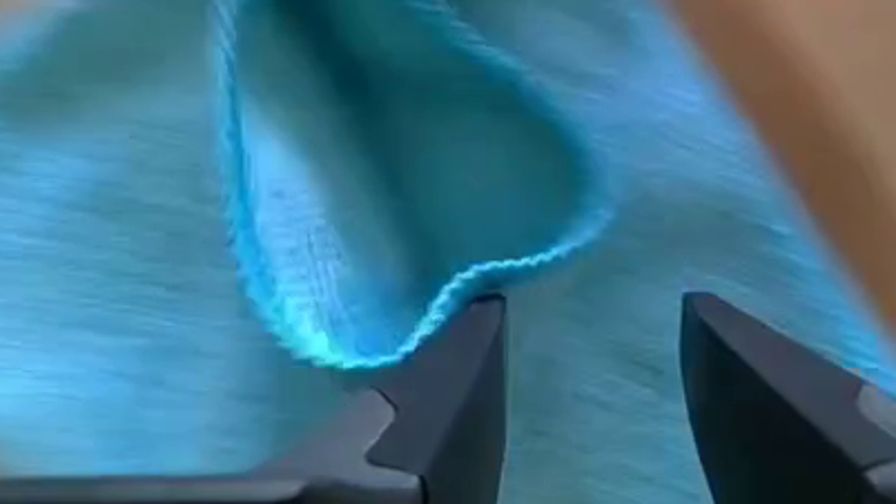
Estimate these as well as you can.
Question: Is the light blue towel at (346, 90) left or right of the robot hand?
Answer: My answer: left.

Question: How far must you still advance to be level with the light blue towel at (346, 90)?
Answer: 3.9 cm or so.

